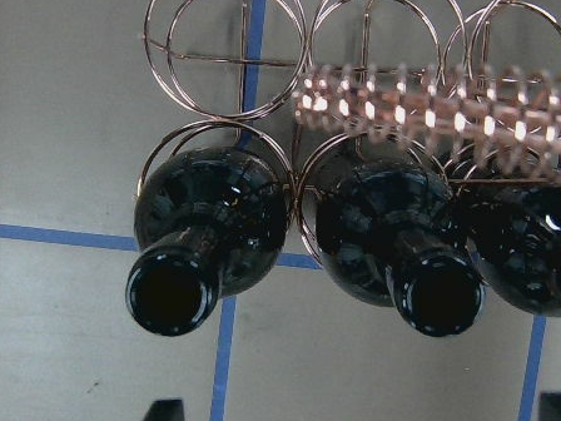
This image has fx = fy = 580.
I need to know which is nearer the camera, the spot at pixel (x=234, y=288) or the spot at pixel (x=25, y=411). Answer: The spot at pixel (x=234, y=288)
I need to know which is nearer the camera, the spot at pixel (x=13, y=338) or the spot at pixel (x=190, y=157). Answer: The spot at pixel (x=190, y=157)
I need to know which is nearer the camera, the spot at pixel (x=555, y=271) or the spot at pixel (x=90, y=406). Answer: The spot at pixel (x=555, y=271)
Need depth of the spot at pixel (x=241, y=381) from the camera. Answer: Around 44.7 cm
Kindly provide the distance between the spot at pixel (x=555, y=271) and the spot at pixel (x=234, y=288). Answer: Around 13.8 cm
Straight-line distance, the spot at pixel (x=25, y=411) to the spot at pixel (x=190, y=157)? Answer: Around 29.2 cm
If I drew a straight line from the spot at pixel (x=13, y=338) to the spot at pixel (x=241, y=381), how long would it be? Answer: Around 17.2 cm
